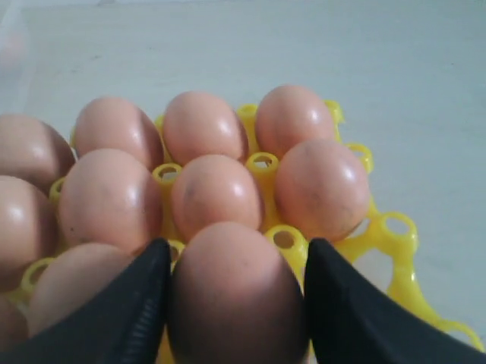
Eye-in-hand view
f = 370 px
Find the real distance, not the image one, between the brown egg at (236, 296) and pixel (224, 166). (in inches)
=> 2.6 inches
Find the real distance, not the image one, between pixel (99, 42) and pixel (283, 175). (in inches)
=> 12.0 inches
Find the real distance, not the image one, between pixel (77, 121) and pixel (418, 301). (in inches)
=> 7.0 inches
Find the real distance, not the image one, between pixel (282, 353) and pixel (188, 298). (in inches)
=> 1.1 inches
Which is nearer in depth, pixel (77, 121) or the brown egg at (236, 296)?
=> the brown egg at (236, 296)
Which has the larger distance to the camera, pixel (282, 353) or pixel (418, 301)?
=> pixel (418, 301)
At what distance from the camera does pixel (99, 42) appear? (in inches)
=> 15.3 inches
Which is more close to camera, pixel (283, 175) or pixel (188, 298)?
=> pixel (188, 298)
